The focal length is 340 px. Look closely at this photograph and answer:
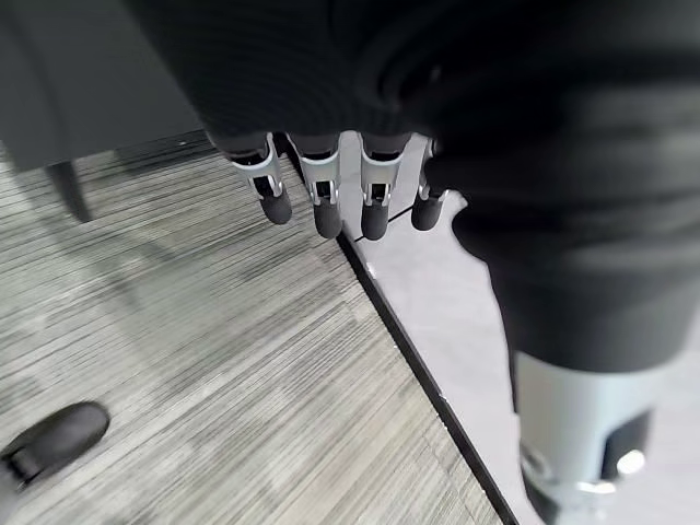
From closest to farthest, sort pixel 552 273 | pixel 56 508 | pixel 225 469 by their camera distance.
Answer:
pixel 552 273
pixel 56 508
pixel 225 469

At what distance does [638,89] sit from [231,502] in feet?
2.19

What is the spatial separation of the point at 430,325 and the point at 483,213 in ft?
2.02

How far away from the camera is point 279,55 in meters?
0.06

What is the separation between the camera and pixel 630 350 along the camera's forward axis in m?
0.06

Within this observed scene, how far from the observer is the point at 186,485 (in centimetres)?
51.4

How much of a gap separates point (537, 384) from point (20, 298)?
601 mm

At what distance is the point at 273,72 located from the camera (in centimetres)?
6.8

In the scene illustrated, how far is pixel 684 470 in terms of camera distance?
0.47m

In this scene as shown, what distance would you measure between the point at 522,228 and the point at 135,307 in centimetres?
59.1

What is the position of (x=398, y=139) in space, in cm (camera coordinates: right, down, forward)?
(1.3, -4.7, 11.1)

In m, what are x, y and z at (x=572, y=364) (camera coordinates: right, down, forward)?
(0.043, 0.016, 0.069)

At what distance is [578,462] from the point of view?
0.08 meters

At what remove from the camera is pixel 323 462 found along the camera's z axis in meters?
0.66

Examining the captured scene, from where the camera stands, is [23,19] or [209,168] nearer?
[23,19]

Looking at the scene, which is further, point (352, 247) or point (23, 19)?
point (352, 247)

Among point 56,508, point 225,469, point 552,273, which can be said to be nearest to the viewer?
point 552,273

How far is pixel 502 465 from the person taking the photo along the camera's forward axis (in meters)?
0.69

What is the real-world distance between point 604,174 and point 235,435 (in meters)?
0.63

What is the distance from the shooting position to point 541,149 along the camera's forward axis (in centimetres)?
5.2

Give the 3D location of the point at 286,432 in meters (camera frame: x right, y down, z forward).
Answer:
(-0.134, 0.270, 0.625)

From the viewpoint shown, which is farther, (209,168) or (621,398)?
(209,168)

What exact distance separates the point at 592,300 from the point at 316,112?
68mm
